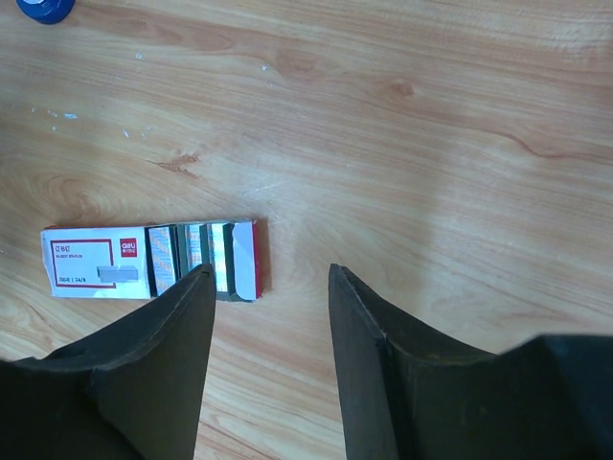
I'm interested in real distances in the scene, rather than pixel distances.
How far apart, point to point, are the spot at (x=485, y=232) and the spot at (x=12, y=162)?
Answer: That's roughly 25.9 cm.
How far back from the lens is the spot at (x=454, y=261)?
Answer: 18.4 cm.
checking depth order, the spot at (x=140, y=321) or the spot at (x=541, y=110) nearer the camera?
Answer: The spot at (x=140, y=321) is closer to the camera.
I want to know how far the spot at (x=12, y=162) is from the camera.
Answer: It's about 23.0 cm away.
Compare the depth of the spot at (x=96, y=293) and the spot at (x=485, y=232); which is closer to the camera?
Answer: I'd say the spot at (x=485, y=232).
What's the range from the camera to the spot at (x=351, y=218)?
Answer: Looks like 19.1 cm.
